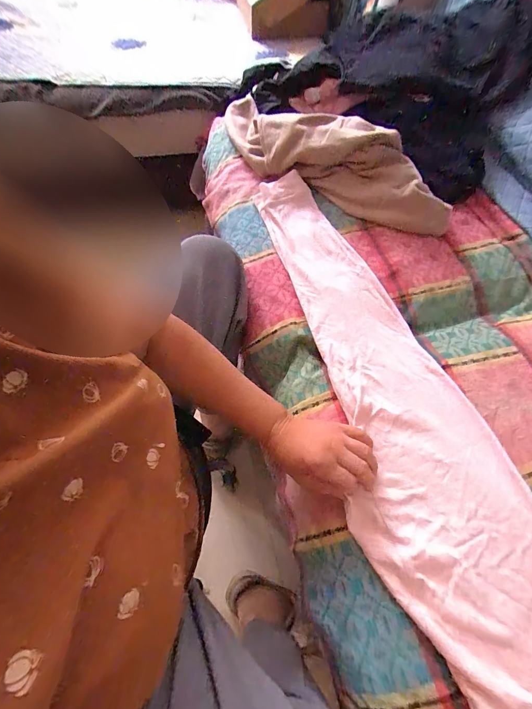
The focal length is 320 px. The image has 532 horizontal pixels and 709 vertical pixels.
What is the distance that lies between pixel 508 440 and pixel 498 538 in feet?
0.415

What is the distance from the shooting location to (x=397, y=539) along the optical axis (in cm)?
39.1

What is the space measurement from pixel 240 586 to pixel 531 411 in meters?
0.596

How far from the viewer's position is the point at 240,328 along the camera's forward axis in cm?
58.8

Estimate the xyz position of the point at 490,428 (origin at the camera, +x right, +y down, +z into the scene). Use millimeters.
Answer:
(307, 100, 442)

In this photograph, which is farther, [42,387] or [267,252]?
[267,252]

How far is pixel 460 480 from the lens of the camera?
0.413 metres

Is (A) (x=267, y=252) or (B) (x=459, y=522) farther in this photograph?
(A) (x=267, y=252)

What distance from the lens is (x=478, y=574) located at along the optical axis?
37.3 centimetres

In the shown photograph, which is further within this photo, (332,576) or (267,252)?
(267,252)

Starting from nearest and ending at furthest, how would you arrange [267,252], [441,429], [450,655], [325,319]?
[450,655], [441,429], [325,319], [267,252]

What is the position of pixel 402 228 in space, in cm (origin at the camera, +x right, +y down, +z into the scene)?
(27.1, -25.3, 62.7)

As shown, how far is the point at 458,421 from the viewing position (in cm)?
44.1

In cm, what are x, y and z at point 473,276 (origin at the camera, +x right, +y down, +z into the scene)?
(38.9, -14.9, 59.4)

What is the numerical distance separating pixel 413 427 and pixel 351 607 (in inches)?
9.08

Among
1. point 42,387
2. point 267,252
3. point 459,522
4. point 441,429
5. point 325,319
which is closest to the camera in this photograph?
point 42,387

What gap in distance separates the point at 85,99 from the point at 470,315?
109.3 cm

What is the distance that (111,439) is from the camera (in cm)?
25.6

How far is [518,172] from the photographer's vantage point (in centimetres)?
62.5

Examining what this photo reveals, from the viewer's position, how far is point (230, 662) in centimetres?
37.2

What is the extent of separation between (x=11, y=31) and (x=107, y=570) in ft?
4.933

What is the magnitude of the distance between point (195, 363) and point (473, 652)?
430 millimetres

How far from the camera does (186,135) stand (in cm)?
97.9
